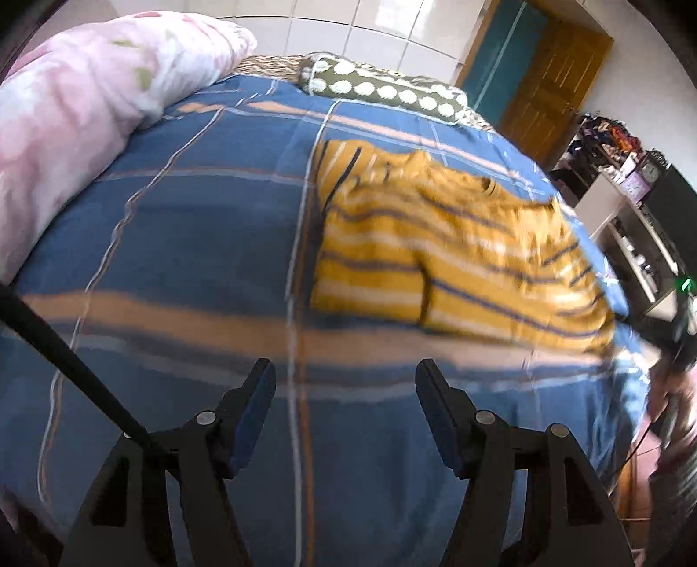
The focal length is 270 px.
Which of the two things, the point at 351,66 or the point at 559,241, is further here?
the point at 351,66

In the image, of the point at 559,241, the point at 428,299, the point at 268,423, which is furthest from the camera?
the point at 559,241

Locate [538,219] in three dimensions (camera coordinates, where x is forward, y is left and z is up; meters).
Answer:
(0.323, -0.281, 0.098)

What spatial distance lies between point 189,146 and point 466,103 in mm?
646

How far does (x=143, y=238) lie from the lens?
19.2 cm

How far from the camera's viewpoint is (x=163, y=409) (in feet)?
0.40

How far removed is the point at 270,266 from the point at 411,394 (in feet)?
0.47

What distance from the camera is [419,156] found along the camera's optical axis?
0.38m

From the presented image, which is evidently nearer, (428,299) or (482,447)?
(482,447)

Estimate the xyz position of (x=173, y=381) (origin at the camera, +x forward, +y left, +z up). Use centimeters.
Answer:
(13.5, 10.9, -6.0)

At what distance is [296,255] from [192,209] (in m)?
0.12

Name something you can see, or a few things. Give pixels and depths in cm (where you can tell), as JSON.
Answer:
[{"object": "green dotted bolster", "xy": [384, 87], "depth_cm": 49.3}, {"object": "pink floral pillow", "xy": [71, 112]}, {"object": "blue plaid bedspread", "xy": [181, 244], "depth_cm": 19.9}, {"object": "wooden door", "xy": [556, 81]}]

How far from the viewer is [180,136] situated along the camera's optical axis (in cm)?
30.3

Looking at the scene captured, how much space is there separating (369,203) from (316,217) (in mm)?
64

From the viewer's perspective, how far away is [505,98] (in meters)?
2.30

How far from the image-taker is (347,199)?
209mm

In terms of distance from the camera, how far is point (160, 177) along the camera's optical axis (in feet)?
0.80

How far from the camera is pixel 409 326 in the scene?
0.655 feet
